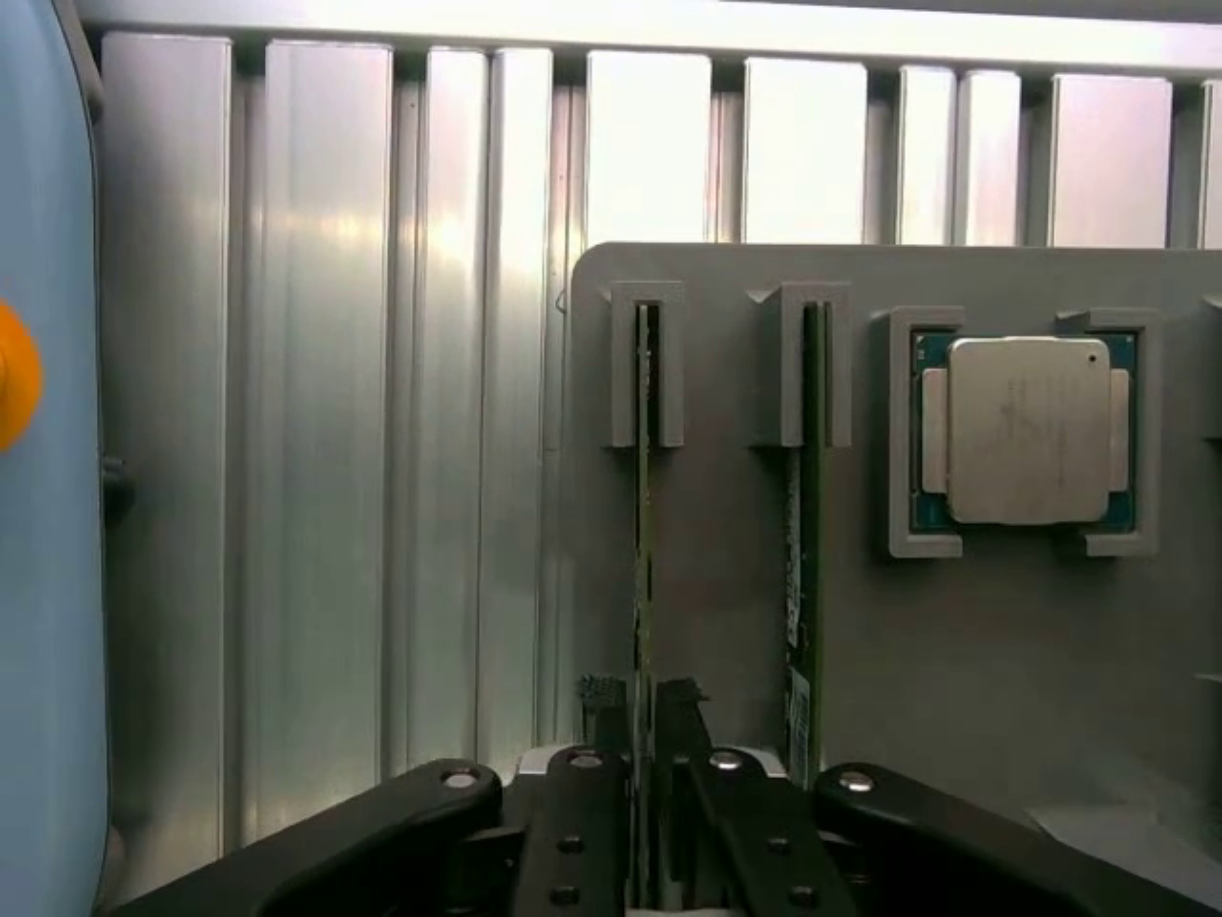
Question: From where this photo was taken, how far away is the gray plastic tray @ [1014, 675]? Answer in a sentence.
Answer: The image puts the gray plastic tray @ [1014, 675] at a depth of 7.4 inches.

